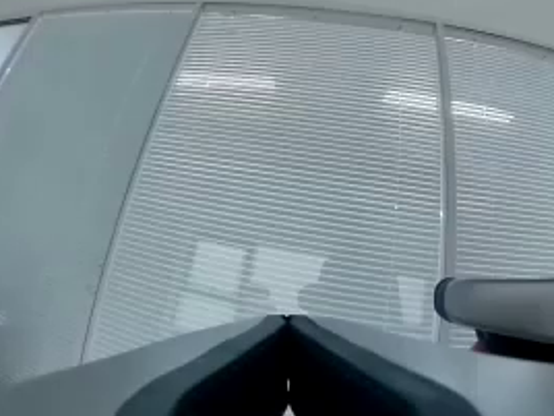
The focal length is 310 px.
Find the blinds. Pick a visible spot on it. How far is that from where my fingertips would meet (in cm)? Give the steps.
Where the fingertips would meet: pixel (300, 310), depth ≈ 11.0 cm
Blinds: pixel (317, 176), depth ≈ 103.9 cm
Forward = object depth - fingertip depth = 103.9 - 11.0 = 92.9 cm
Right of the fingertips ≈ 11.9 cm
Down from the fingertips ≈ -2.0 cm
Total distance = √(forward² + right² + down²) = √(92.9² + 11.9² + (-2.0)²) = 93.7 cm
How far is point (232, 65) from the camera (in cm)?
124.3
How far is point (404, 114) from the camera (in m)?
1.102
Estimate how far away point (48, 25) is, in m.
1.483
